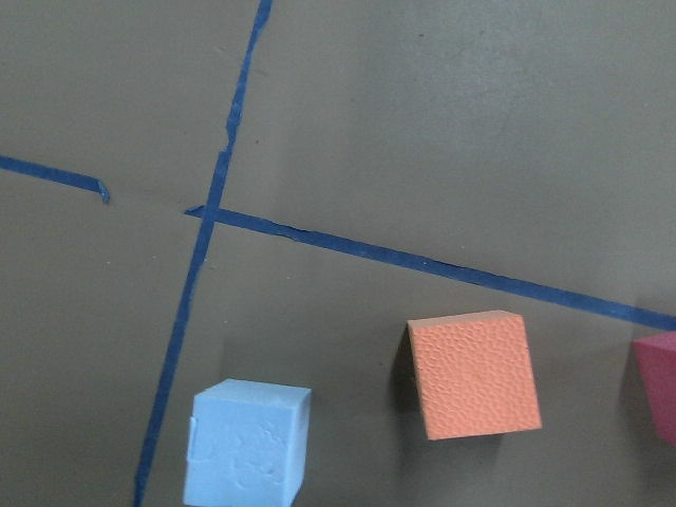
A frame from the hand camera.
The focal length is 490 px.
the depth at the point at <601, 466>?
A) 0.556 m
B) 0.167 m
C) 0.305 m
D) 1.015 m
C
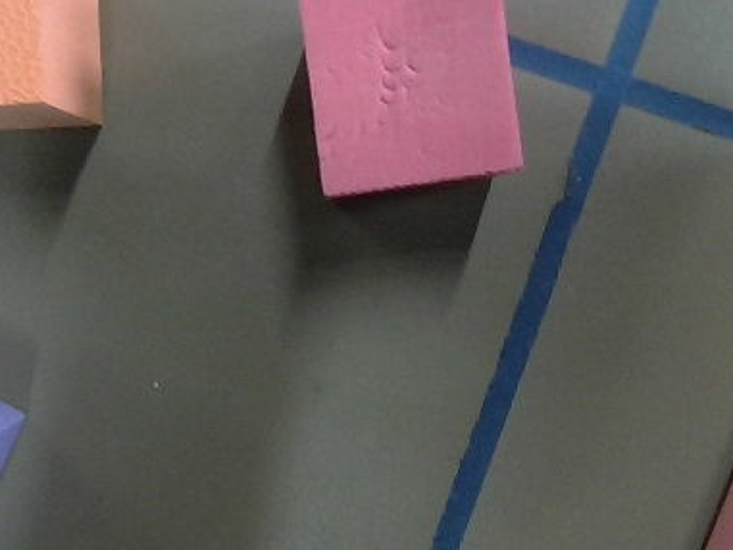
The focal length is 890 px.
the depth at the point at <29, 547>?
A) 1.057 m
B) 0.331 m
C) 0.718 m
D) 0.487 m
B
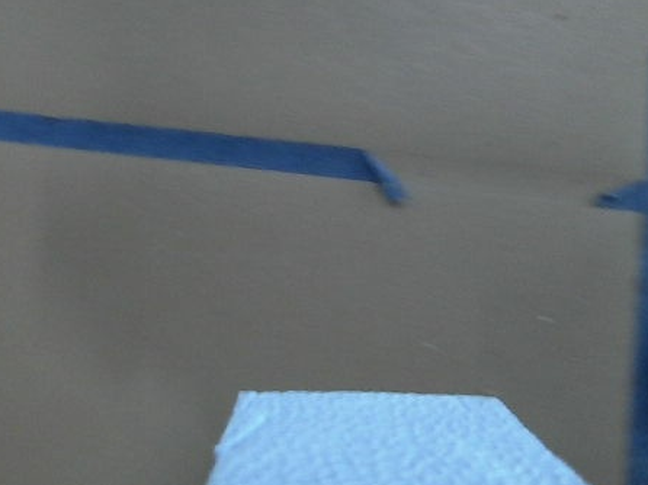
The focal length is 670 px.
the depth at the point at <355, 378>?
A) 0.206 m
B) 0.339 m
A
